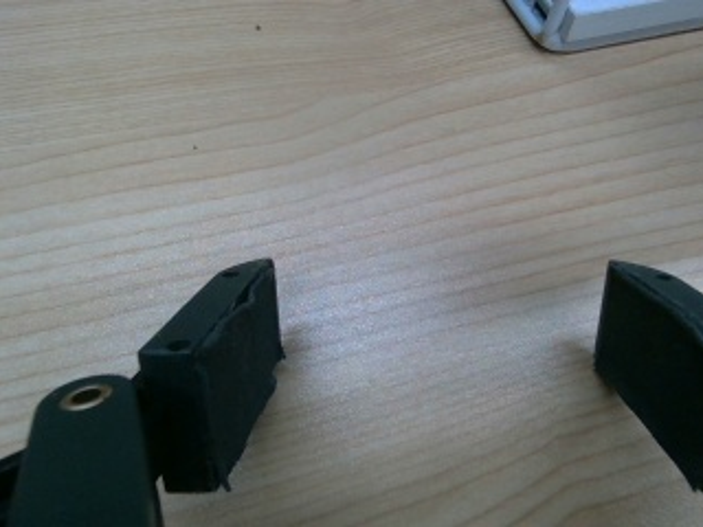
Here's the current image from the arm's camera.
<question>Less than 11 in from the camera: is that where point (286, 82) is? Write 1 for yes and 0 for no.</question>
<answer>1</answer>
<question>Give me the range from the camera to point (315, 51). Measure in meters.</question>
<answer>0.157 m.</answer>
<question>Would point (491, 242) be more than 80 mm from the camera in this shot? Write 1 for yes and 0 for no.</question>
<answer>1</answer>
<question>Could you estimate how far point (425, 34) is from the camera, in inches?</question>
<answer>It's roughly 6.2 in from the lens.</answer>
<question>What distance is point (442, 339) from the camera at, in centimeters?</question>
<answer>Maybe 10.6 cm.</answer>
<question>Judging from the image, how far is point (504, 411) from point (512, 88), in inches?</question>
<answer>About 3.9 in.</answer>
